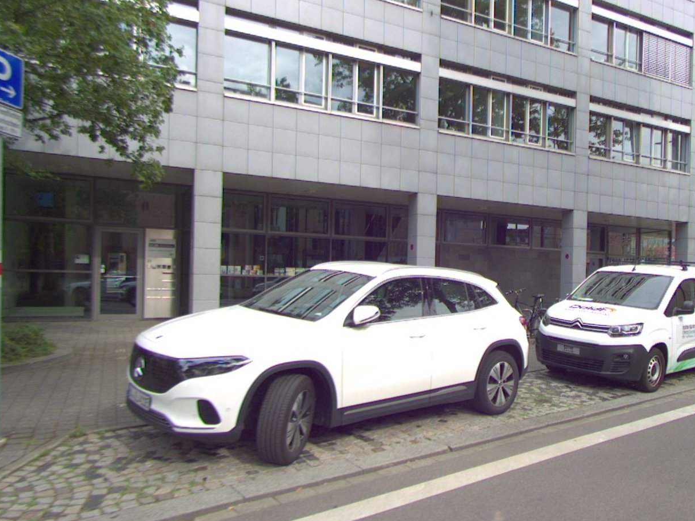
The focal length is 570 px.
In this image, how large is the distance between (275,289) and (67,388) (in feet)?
9.59

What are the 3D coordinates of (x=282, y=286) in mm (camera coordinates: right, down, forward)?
(-684, 272, 6258)

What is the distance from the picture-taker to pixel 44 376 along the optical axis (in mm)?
7893

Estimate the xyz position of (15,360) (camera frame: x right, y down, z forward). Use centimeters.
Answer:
(-455, 134, 849)

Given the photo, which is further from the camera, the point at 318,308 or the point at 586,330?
the point at 586,330

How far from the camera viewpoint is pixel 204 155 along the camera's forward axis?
14130mm

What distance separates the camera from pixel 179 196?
61.3 feet

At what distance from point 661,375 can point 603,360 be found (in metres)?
0.99

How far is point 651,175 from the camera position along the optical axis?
19.7 metres

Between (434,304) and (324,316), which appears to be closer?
(324,316)

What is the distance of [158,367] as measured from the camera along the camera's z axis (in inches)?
183

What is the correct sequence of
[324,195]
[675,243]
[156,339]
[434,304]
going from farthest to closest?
1. [675,243]
2. [324,195]
3. [434,304]
4. [156,339]

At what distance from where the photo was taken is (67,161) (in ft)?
46.0

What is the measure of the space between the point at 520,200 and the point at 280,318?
558 inches

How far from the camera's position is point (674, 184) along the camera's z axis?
2011cm

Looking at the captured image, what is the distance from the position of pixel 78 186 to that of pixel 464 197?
37.8 feet

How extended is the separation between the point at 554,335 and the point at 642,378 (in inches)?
52.6

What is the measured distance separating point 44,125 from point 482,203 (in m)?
12.3

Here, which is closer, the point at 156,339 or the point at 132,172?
the point at 156,339

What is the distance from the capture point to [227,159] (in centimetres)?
1430

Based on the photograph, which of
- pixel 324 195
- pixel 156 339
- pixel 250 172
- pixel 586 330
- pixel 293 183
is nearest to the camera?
pixel 156 339

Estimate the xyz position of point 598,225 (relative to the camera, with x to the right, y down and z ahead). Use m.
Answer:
(11.35, -1.54, 24.53)

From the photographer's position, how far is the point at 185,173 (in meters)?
15.0
